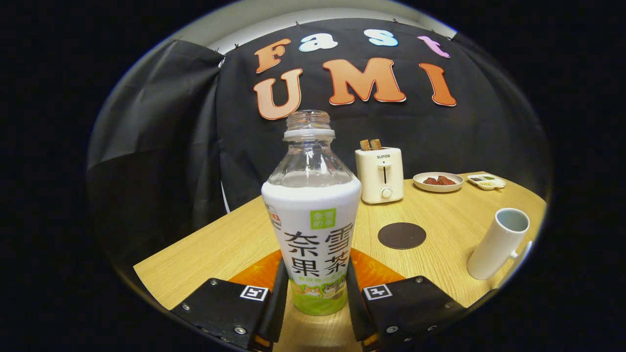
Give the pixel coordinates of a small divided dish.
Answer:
(486, 181)

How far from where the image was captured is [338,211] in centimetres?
7.7

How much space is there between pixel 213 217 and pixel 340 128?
82.9cm

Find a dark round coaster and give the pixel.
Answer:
(402, 236)

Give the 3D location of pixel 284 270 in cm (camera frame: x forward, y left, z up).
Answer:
(10.3, 2.4, -7.7)

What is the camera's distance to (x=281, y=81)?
2.050 feet

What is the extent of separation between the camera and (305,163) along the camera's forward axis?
0.083 m

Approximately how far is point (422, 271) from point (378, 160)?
302 mm

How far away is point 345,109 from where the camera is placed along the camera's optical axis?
59.6 centimetres

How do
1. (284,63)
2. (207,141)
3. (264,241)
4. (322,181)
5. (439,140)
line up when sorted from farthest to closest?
(207,141) → (284,63) → (439,140) → (264,241) → (322,181)

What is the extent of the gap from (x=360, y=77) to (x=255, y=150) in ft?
2.128

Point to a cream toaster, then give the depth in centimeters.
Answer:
[381,175], 37.5 centimeters

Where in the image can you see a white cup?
[498,246]

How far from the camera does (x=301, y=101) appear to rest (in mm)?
633

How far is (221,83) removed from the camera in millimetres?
704

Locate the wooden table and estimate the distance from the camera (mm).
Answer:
(215, 249), 258 mm

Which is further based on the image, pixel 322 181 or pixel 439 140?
pixel 439 140

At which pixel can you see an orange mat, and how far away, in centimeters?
[254,274], 8.9 centimeters

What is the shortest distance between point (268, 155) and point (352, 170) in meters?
0.411

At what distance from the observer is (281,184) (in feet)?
0.257

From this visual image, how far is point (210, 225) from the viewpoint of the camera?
1.255ft

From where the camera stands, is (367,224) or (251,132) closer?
(367,224)

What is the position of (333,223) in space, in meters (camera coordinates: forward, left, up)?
(0.078, -0.008, -0.024)
